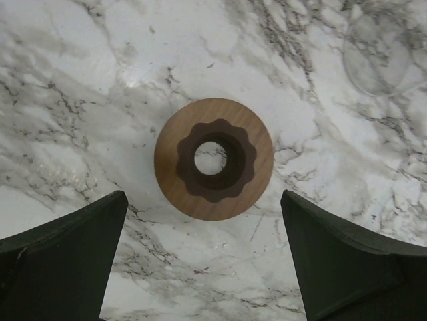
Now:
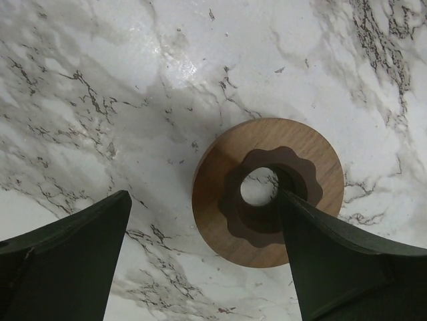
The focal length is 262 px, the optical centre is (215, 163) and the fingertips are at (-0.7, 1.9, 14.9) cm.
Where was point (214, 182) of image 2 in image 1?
[169, 154]
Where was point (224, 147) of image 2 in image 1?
[173, 125]
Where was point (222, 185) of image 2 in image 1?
[176, 155]
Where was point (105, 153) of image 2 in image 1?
[80, 145]
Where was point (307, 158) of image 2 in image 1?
[240, 125]
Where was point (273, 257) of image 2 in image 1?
[227, 209]
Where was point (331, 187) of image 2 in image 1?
[263, 147]
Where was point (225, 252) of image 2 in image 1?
[188, 210]
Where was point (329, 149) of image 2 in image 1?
[254, 117]
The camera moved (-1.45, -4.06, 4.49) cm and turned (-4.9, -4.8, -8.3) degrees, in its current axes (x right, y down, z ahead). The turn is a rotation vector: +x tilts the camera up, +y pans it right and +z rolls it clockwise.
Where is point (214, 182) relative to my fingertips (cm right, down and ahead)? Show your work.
Same point in image 1: (169, 154)
Lens distortion: small
With the camera's turn undone = (169, 154) rotated by (4.9, 4.8, 8.3) degrees = (194, 127)
Shift in y = 127 − 182 = -55 px
Pixels from centre = 127 − 163 = -36 px
Depth = (focal length × move down − pixels from centre × move ahead) / shift = (262 × (-4.06) − (-36) × 4.49) / (-55) = (-1063.72 − (-161.64)) / (-55) = -902.08 / (-55) = 16.4 cm
Right of the camera = (x − centre x) × depth / focal length = (214 − 215) × 16.4 / 262 = -0.1 cm
Down from the camera = (y − centre y) × depth / focal length = (182 − 163) × 16.4 / 262 = 1.2 cm
From the fingertips = (right, down, depth) − fingertips = (-0.1, 1.2, 16.4) − (-0.7, 1.9, 14.9) = (0.6, -0.7, 1.5) cm
Would the fingertips close on that exact spot? maybe
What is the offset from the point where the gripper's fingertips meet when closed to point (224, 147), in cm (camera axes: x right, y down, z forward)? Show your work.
Same point in image 1: (173, 125)
Lens distortion: small
With the camera's turn undone = (173, 125) rotated by (4.9, 4.8, 8.3) degrees = (202, 98)
Shift in y = 98 − 147 = -49 px
Pixels from centre = 98 − 163 = -65 px
Depth = (focal length × move down − pixels from centre × move ahead) / shift = (262 × (-4.06) − (-65) × 4.49) / (-49) = (-1063.72 − (-291.85)) / (-49) = -771.87 / (-49) = 15.8 cm
Right of the camera = (x − centre x) × depth / focal length = (224 − 215) × 15.8 / 262 = 0.5 cm
Down from the camera = (y − centre y) × depth / focal length = (147 − 163) × 15.8 / 262 = -1.0 cm
From the fingertips = (right, down, depth) − fingertips = (0.5, -1.0, 15.8) − (-0.7, 1.9, 14.9) = (1.2, -2.9, 0.9) cm
Would the fingertips close on that exact spot? no
